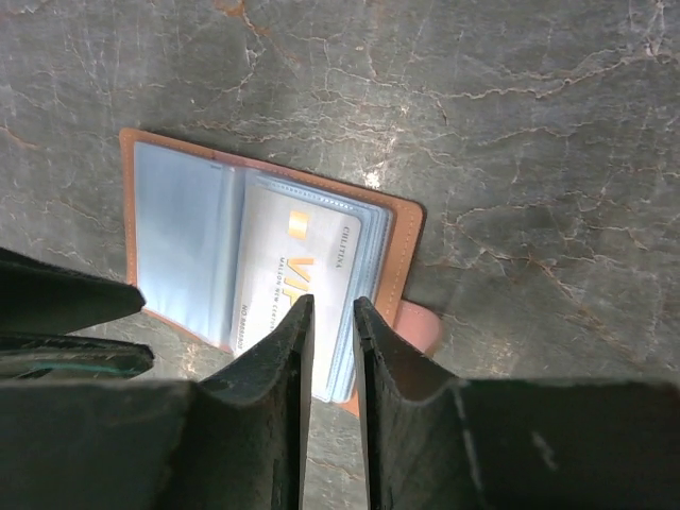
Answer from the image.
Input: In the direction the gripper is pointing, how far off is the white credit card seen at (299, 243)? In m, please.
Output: 0.041 m
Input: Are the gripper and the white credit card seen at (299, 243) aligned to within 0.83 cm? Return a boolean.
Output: false
